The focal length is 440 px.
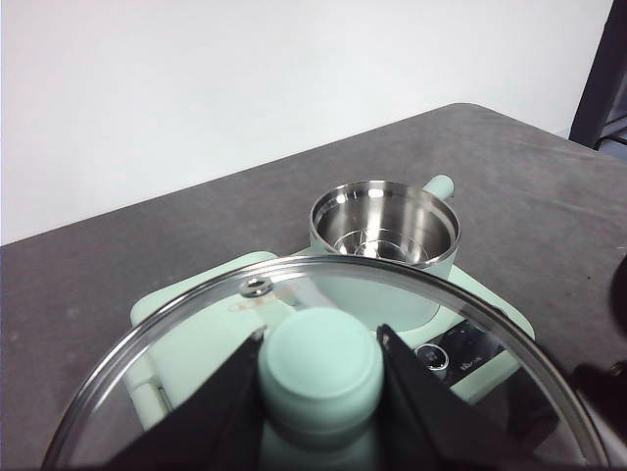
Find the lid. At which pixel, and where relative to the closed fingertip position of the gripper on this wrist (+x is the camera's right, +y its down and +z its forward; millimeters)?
[177,392], offset (-53, 27, 40)

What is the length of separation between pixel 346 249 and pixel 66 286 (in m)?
0.37

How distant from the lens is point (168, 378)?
164mm

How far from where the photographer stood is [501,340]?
158 millimetres

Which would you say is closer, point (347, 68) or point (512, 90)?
point (347, 68)

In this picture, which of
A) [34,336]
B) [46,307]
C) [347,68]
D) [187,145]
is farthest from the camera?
[347,68]

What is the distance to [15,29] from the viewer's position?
53.6 centimetres

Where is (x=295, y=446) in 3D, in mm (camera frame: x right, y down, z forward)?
(-6, 48, 102)

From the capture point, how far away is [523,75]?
4.015 ft

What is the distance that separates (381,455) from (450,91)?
109.0 centimetres

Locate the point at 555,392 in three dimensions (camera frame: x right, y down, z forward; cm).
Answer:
(7.3, 4.9, 13.9)

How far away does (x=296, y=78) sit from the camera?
2.650 ft

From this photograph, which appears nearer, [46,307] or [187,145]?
[46,307]

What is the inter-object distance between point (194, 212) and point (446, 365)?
1.562 ft

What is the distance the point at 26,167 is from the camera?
620mm

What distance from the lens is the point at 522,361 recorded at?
0.15 m

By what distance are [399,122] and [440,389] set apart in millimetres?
981

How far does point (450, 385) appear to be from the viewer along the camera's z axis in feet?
1.32
